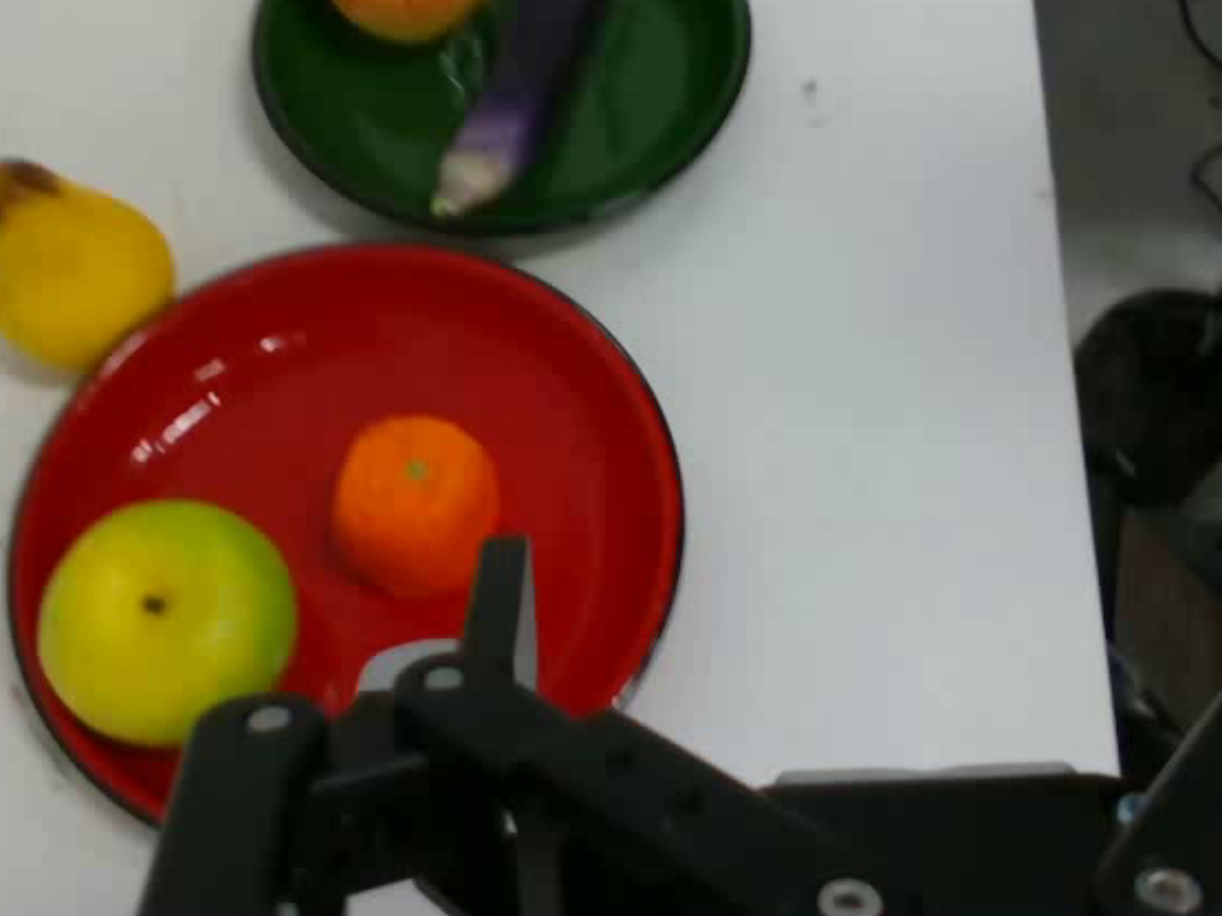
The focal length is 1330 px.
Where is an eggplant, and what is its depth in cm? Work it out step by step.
Pixel: (496, 146)
Edges: (498, 49), (569, 78)
Size in pixels = √((569 - 498)² + (78 - 49)²) = 77 px
Real size ≈ 3.4 cm
Distance from the camera = focal length · real size / size in pixels = 1330 · 3.4 / 77 = 58.7 cm
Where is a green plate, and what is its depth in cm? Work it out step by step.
Pixel: (368, 111)
Edges: (254, 57), (747, 57)
Size in pixels = 747 - 254 = 493 px
Real size ≈ 21.7 cm
Distance from the camera = focal length · real size / size in pixels = 1330 · 21.7 / 493 = 58.5 cm
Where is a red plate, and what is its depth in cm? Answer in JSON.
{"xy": [232, 404], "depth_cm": 54.0}
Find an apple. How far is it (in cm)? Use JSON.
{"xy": [168, 617], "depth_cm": 45.0}
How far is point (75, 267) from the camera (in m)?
0.512
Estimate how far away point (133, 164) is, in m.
0.605
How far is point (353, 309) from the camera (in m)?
0.546
